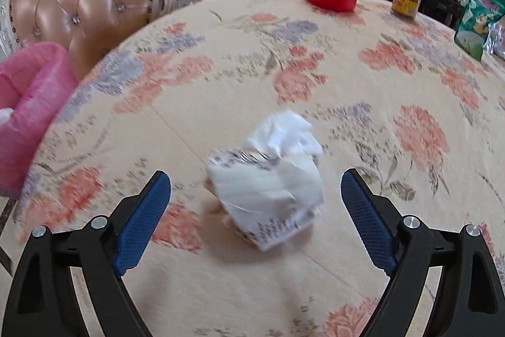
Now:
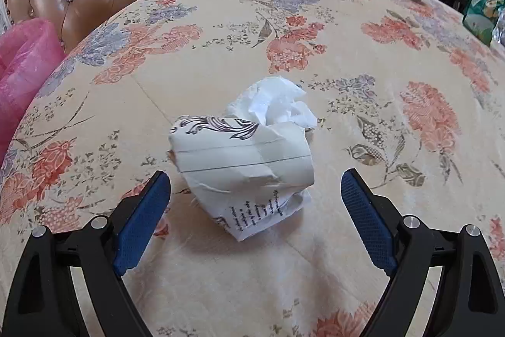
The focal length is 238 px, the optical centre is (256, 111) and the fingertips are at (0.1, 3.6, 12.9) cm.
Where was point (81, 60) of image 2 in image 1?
[97, 88]
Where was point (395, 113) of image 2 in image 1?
[389, 137]
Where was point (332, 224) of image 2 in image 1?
[338, 235]
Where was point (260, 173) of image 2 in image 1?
[282, 196]
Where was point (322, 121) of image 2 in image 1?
[325, 147]
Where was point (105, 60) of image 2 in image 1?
[122, 89]
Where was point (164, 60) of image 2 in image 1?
[180, 92]
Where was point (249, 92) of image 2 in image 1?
[264, 126]
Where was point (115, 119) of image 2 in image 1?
[140, 148]
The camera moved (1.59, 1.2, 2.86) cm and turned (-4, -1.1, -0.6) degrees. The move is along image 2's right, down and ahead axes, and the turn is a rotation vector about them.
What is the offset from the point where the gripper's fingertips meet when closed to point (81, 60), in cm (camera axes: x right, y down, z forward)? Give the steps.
Match in image 1: (97, 88)
Lens distortion: too large to triangulate
Depth ≈ 23.3 cm
Right of the camera ≈ -21.8 cm
Down from the camera ≈ -6.3 cm
From the fingertips = (right, down, depth) - fingertips = (-21.8, -6.3, 23.3) - (0.1, 3.6, 12.9) = (-21.9, -9.9, 10.4) cm
Would the fingertips close on that exact spot? no
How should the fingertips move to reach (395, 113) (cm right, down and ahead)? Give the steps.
Match in image 1: (389, 137)
Lens distortion: too large to triangulate
Depth ≈ 20.7 cm
Right of the camera ≈ 13.7 cm
Down from the camera ≈ 0.2 cm
From the fingertips = (right, down, depth) - fingertips = (13.7, 0.2, 20.7) - (0.1, 3.6, 12.9) = (13.6, -3.4, 7.8) cm
Would the fingertips close on that exact spot? no
